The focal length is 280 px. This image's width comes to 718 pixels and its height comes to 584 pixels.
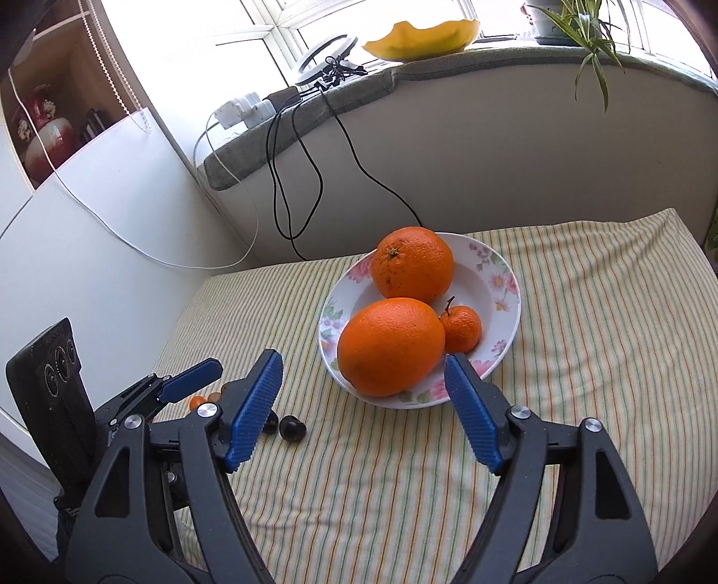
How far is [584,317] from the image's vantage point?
17.8cm

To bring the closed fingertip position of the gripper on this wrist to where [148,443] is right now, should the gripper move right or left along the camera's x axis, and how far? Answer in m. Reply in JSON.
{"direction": "left", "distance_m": 0.067}

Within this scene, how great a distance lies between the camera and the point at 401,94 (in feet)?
1.02

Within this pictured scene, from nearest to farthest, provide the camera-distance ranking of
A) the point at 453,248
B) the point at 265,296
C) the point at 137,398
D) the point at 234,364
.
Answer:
the point at 137,398, the point at 453,248, the point at 234,364, the point at 265,296

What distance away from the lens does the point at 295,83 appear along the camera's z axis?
0.61 metres

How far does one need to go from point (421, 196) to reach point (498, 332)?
1.002ft

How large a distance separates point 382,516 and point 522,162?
0.46 metres

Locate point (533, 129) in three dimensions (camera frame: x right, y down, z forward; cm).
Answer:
(24.6, -22.2, 29.3)

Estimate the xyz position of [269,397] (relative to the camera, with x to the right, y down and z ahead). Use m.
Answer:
(-0.034, 0.042, 0.093)

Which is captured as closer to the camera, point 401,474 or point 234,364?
point 401,474

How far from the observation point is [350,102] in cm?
33.4

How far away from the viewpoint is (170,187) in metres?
0.45

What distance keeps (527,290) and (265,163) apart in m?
0.45

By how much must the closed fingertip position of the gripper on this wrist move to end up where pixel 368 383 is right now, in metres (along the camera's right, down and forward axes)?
(0.003, 0.026, 0.038)

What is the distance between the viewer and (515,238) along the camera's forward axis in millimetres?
265

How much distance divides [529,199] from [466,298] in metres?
0.27

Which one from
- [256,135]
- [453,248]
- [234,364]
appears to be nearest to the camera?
[453,248]

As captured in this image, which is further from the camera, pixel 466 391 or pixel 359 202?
pixel 359 202

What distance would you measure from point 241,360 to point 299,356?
0.09 m

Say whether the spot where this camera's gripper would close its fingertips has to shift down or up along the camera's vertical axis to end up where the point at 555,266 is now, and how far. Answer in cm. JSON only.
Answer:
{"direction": "up", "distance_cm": 5.5}

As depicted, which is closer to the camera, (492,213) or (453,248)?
(453,248)

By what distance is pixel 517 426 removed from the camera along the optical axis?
61 millimetres

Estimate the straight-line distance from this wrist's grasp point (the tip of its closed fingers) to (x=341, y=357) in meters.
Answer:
0.05

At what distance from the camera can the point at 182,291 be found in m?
0.47

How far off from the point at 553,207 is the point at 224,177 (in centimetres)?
61.2

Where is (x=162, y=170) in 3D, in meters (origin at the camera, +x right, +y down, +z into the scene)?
(-0.407, -0.234, 0.423)

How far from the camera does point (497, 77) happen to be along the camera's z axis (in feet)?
0.84
